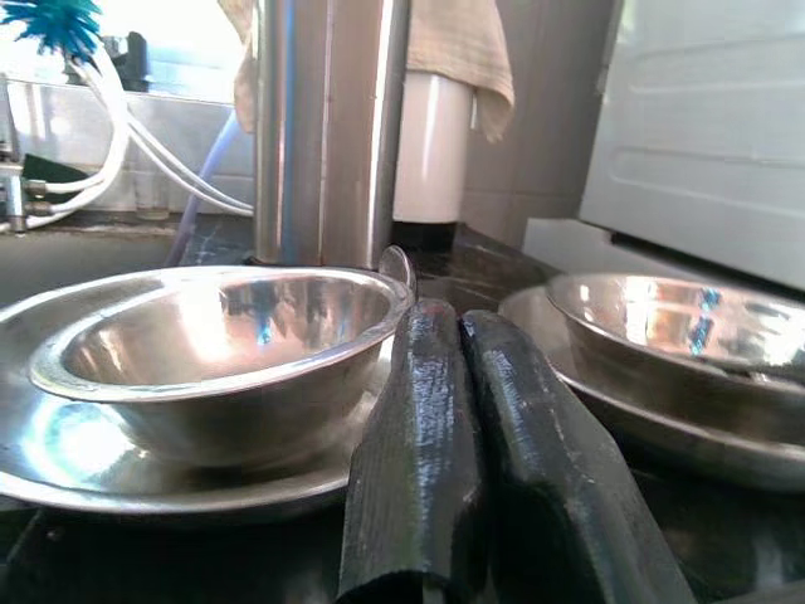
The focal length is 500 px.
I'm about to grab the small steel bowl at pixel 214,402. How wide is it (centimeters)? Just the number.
10.4
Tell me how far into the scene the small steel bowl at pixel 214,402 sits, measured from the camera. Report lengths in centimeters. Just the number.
13.8
